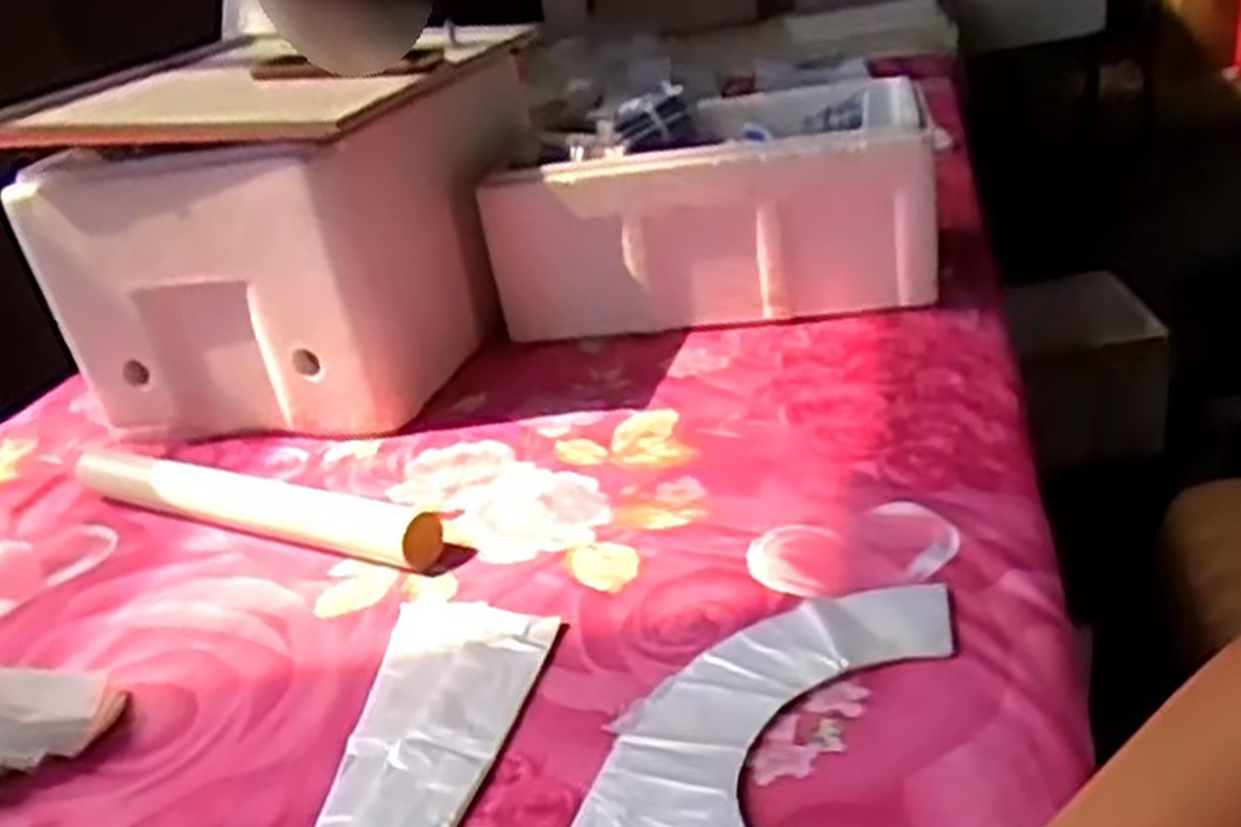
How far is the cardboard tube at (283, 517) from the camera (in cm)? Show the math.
Opposite edges: (76, 467), (445, 547)
Actual size ≈ 27.5 cm
Apparent size = √((445 - 76)² + (547 - 467)²) = 378 px
Focal length ≈ 1190 px
Depth = focal length · actual size / apparent size = 1190 · 27.5 / 378 = 86.6 cm
